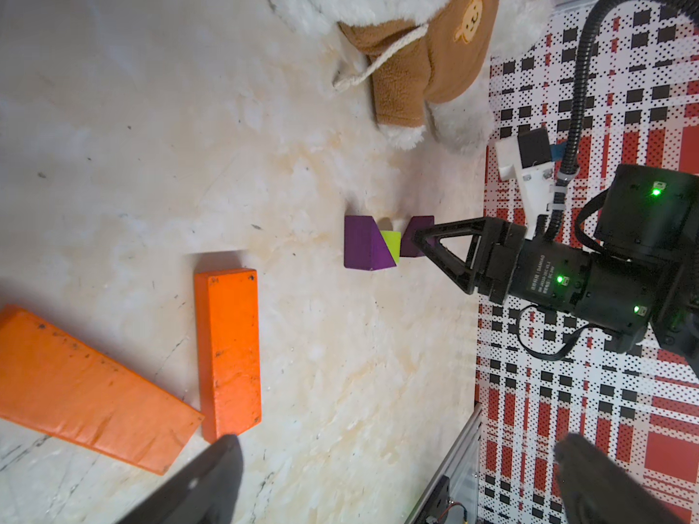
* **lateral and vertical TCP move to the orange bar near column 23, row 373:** left by 13 centimeters / up by 1 centimeter
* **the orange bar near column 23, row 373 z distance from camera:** 11 centimeters
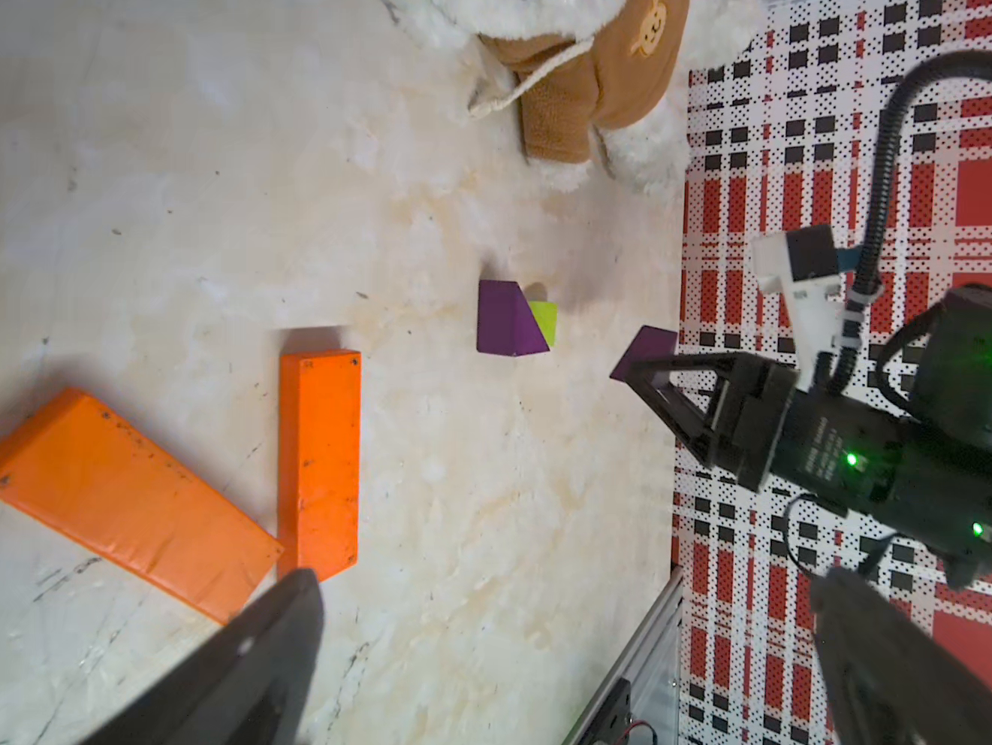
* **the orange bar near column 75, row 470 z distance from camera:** 14 centimeters
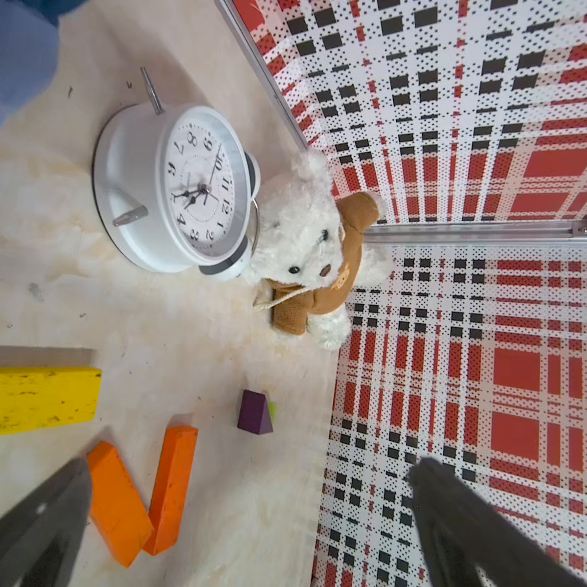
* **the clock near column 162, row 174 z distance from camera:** 19 centimeters
